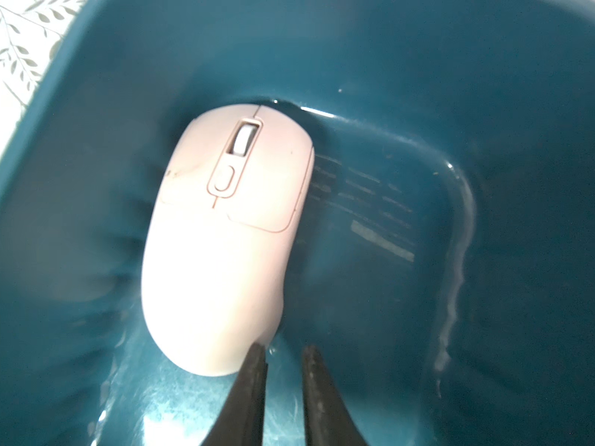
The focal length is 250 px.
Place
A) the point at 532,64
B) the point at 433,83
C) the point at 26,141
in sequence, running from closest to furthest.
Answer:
1. the point at 26,141
2. the point at 532,64
3. the point at 433,83

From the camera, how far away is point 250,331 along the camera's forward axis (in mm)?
93

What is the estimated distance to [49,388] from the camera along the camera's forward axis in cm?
8.3

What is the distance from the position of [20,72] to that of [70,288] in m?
0.150

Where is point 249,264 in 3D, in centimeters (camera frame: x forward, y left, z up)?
(9.0, 1.8, -1.4)

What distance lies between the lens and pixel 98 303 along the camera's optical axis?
0.094 metres

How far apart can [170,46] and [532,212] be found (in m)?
0.148

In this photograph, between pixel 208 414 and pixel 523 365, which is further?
pixel 208 414

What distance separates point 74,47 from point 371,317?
14.1cm

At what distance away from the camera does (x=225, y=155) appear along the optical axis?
3.84 inches

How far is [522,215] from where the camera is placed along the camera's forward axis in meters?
0.103

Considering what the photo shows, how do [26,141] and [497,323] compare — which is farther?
[497,323]

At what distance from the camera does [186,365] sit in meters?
0.092

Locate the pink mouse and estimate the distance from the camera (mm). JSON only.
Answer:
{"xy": [224, 238], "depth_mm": 89}

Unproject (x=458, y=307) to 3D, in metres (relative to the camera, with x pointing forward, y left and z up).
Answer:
(0.121, -0.074, -0.036)

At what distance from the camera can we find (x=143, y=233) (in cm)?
10.5

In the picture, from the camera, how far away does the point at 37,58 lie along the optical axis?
140 mm

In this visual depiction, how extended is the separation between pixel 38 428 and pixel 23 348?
0.113 ft
